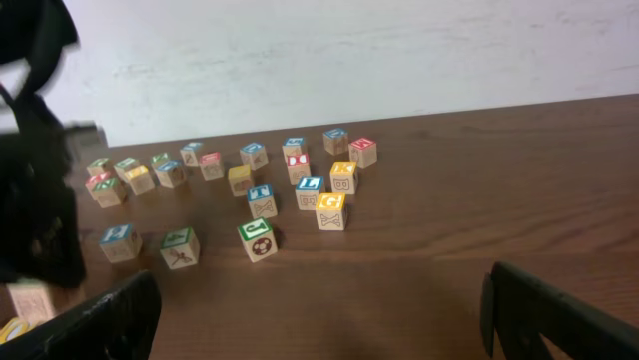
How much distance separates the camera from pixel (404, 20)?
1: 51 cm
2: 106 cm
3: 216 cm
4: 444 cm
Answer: 1
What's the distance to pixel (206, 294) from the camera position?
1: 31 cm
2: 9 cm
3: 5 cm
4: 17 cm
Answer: 1
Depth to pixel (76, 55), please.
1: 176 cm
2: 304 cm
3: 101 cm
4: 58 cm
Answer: 4
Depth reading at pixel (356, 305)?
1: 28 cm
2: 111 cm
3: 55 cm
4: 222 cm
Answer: 1
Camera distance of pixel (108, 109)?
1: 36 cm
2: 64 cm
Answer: 2
